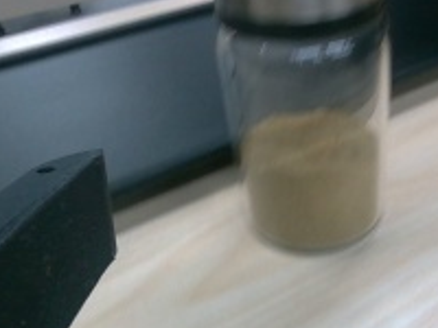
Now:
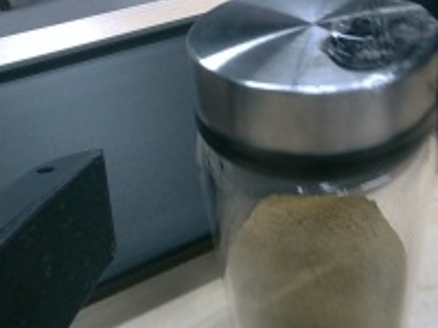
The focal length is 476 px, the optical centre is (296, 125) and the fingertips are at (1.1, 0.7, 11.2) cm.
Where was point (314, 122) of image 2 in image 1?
[298, 0]
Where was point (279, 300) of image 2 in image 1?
[281, 167]
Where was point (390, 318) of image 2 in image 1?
[367, 182]
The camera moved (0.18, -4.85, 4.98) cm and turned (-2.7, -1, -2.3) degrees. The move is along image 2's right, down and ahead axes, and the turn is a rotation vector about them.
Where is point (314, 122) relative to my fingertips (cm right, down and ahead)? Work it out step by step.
In image 1: (298, 0)
Lens distortion: small
Corrected for the turn = (298, 0) rotated by (2.7, 1, 2.3) degrees = (312, -24)
Disparity in y = -24 - 122 = -146 px
Pixels from centre = -24 - 125 = -149 px
Depth = (focal length * move down - pixels from centre * move ahead) / disparity = (476 * (-4.85) - (-149) * 4.98) / (-146) = (-2308.6 - (-742.02)) / (-146) = -1566.58 / (-146) = 10.7 cm
Right of the camera = (x - centre x) * depth / focal length = (314 - 296) * 10.7 / 476 = 0.4 cm
Down from the camera = (y - centre y) * depth / focal length = (122 - 125) * 10.7 / 476 = -0.1 cm
From the fingertips = (right, down, depth) - fingertips = (0.4, -0.1, 10.7) - (1.1, 0.7, 11.2) = (-0.7, -0.8, -0.5) cm
Would the fingertips close on that exact spot? yes
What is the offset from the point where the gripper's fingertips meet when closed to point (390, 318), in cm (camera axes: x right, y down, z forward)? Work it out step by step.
In image 1: (367, 182)
Lens distortion: small
Corrected for the turn = (367, 182) rotated by (2.7, 1, 2.3) degrees = (373, 162)
Disparity in y = 162 - 318 = -156 px
Pixels from centre = 162 - 125 = 37 px
Depth = (focal length * move down - pixels from centre * move ahead) / disparity = (476 * (-4.85) - 37 * 4.98) / (-156) = (-2308.6 - 184.26) / (-156) = -2492.86 / (-156) = 16.0 cm
Right of the camera = (x - centre x) * depth / focal length = (390 - 296) * 16.0 / 476 = 3.2 cm
Down from the camera = (y - centre y) * depth / focal length = (318 - 125) * 16.0 / 476 = 6.5 cm
From the fingertips = (right, down, depth) - fingertips = (3.2, 6.5, 16.0) - (1.1, 0.7, 11.2) = (2.1, 5.8, 4.8) cm
Would the fingertips close on that exact spot? no
